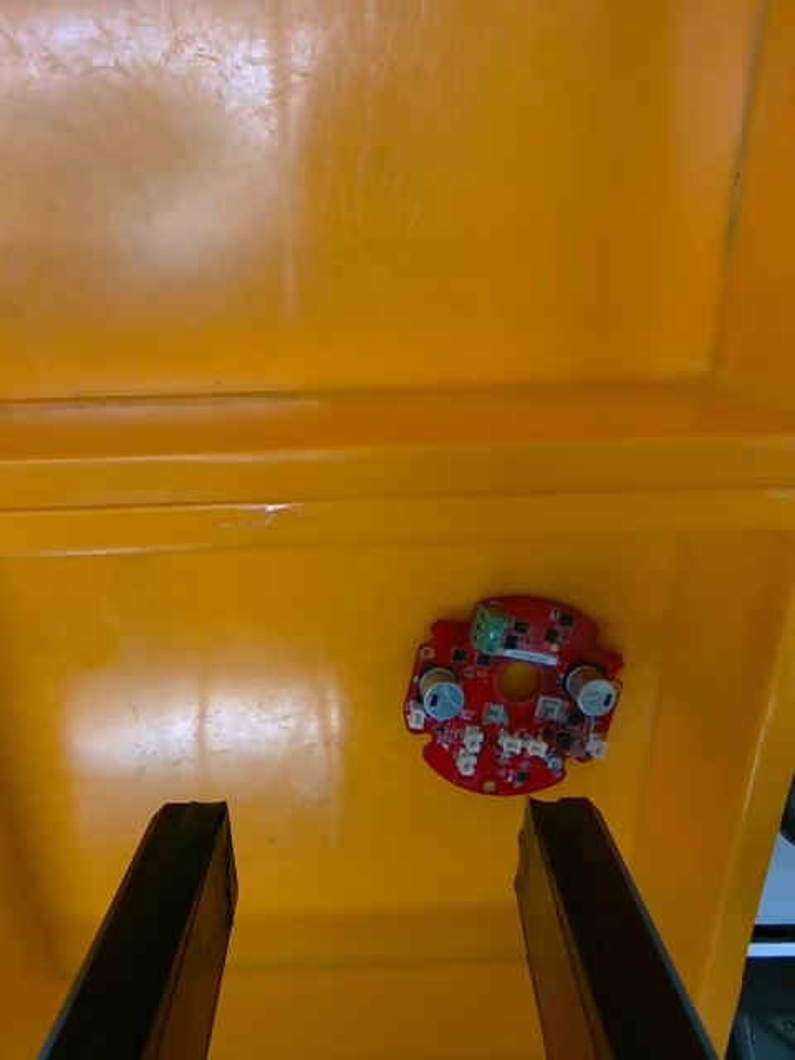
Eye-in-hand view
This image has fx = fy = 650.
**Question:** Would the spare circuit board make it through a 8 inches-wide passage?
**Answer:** yes

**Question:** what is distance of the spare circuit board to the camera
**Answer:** 11.0 inches from the camera.

